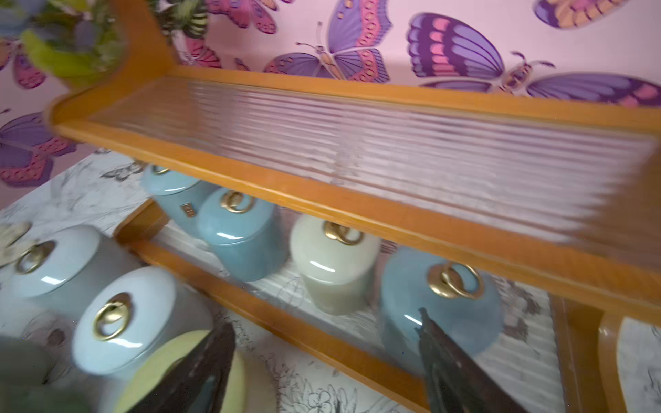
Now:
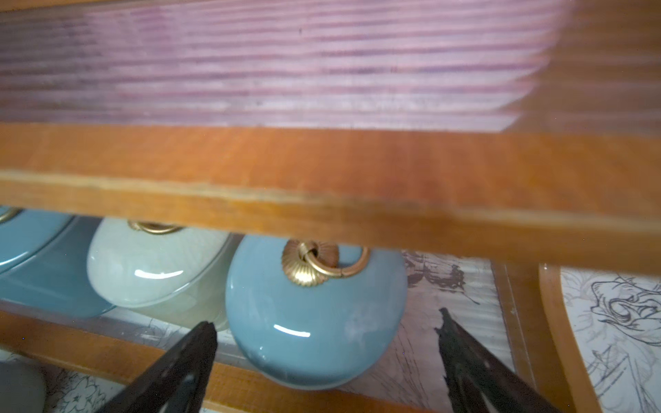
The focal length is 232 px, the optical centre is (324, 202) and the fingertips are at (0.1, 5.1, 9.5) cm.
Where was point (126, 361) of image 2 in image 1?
[273, 318]
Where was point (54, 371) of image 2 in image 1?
[215, 307]
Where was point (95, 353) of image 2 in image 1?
[252, 305]
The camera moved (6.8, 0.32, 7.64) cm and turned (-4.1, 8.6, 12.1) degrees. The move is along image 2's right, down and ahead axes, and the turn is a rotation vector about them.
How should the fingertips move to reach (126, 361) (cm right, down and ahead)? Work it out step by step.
Same point in image 1: (273, 318)
Lens distortion: small
Without the rotation = (273, 318) rotated by (4.1, -8.6, -12.1) degrees = (262, 313)
Disparity in x = 262 − 126 = 136 px
Pixels from centre = 262 − 324 = -62 px
Depth = (focal length × move right − pixels from centre × move ahead) / disparity = (232 × 6.8 − (-62) × 7.64) / 136 = (1577.6 − (-473.68)) / 136 = 2051.28 / 136 = 15.1 cm
Right of the camera ≈ -12.9 cm
Down from the camera ≈ 9.7 cm
From the fingertips = (right, down, depth) − fingertips = (-12.9, 9.7, 15.1) − (0.1, 5.1, 9.5) = (-13.0, 4.6, 5.6) cm
Between the fingers? no
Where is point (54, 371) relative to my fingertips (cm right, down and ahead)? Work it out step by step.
Same point in image 1: (215, 307)
Lens distortion: small
Without the rotation = (215, 307) rotated by (4.1, -8.6, -12.1) degrees = (199, 320)
Disparity in x = 199 − 54 = 145 px
Pixels from centre = 199 − 324 = -125 px
Depth = (focal length × move right − pixels from centre × move ahead) / disparity = (232 × 6.8 − (-125) × 7.64) / 145 = (1577.6 − (-955)) / 145 = 2532.6 / 145 = 17.5 cm
Right of the camera ≈ -20.4 cm
Down from the camera ≈ 11.9 cm
From the fingertips = (right, down, depth) − fingertips = (-20.4, 11.9, 17.5) − (0.1, 5.1, 9.5) = (-20.5, 6.8, 8.0) cm
Between the fingers? no
